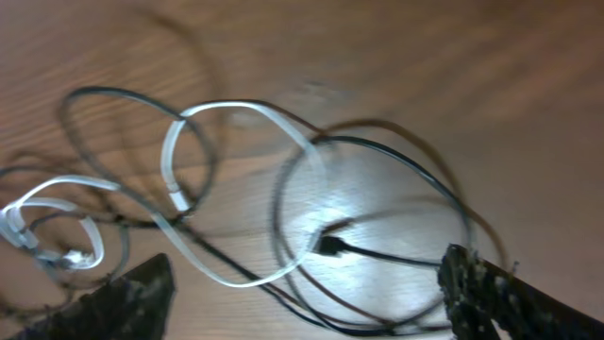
I need to move sideways to line up with the black plug @ column 329, row 246, and the move is 2.4 cm to the right.
Ignoring sideways offset, the black plug @ column 329, row 246 is ahead of the fingertips along the gripper's pointing direction by 12.7 cm.
